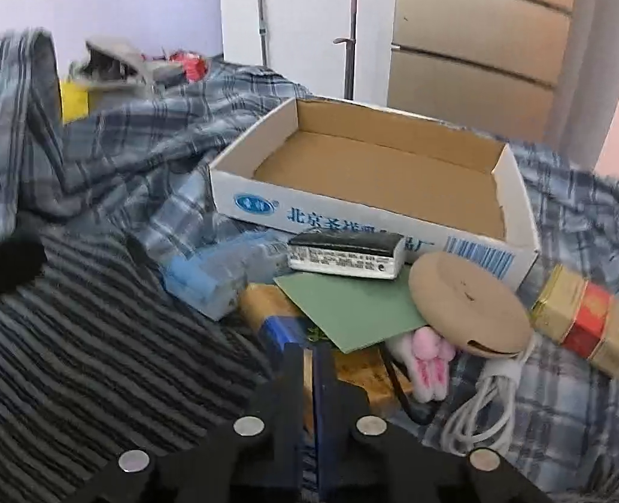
Query: How far apart are the spot at (x=60, y=41) and the spot at (x=503, y=113) in real space, point to point, in millimetres?
Result: About 2748 mm.
Query: what is distance of the spot at (x=264, y=328) to the camera
Report lengths in millimetres.
Result: About 169 mm.
Query: What's the range from the camera to the spot at (x=341, y=224), in millimetres?
Result: About 248 mm.
Query: Give the depth of the spot at (x=449, y=224) relative to the camera. Report lengths in millimetres.
Result: About 290 mm.
Query: What's the camera's distance to the spot at (x=503, y=113), in millimetres?
Result: About 953 mm.
Query: Distance from the spot at (x=449, y=224) to the spot at (x=264, y=328), in millimetres?
Result: About 192 mm.
Query: does the spot at (x=60, y=41) exceed 3000 mm in distance from the camera
(Y/N)
Result: N.
